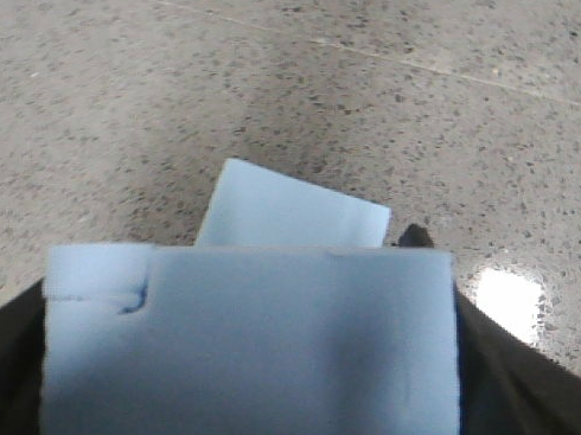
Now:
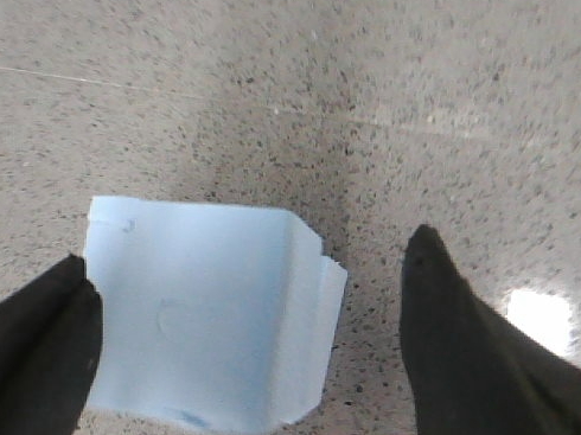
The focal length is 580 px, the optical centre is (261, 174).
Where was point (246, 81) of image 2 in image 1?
[292, 9]
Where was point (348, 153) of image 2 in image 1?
[399, 100]
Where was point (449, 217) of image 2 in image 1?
[506, 179]
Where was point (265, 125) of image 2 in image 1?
[309, 59]
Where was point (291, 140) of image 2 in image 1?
[336, 79]
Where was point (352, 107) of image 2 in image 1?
[410, 49]
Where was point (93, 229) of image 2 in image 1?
moved
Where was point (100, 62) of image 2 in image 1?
out of view
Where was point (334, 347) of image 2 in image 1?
hidden
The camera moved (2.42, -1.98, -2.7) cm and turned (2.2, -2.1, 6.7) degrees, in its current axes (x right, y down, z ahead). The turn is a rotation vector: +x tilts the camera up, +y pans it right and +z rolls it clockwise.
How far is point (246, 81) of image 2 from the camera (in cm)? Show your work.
In image 1: (292, 9)
Lens distortion: small
Corrected for the turn = (292, 9) rotated by (-2.2, 2.1, -6.7) degrees = (295, 29)
Shift in y = 29 - 81 = -52 px
Pixels from centre = 29 - 174 = -145 px
Depth = (focal length * move down - pixels from centre * move ahead) / shift = (580 * (-1.98) - (-145) * (-2.7)) / (-52) = (-1148.4 - 391.5) / (-52) = -1539.9 / (-52) = 29.6 cm
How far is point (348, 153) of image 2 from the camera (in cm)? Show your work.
In image 1: (399, 100)
Lens distortion: small
Corrected for the turn = (399, 100) rotated by (-2.2, 2.1, -6.7) degrees = (413, 105)
Shift in x = 413 - 348 = 65 px
Pixels from centre = 413 - 261 = 152 px
Depth = (focal length * move right - pixels from centre * move ahead) / shift = (580 * 2.42 - 152 * (-2.7)) / 65 = (1403.6 - (-410.4)) / 65 = 1814 / 65 = 27.9 cm
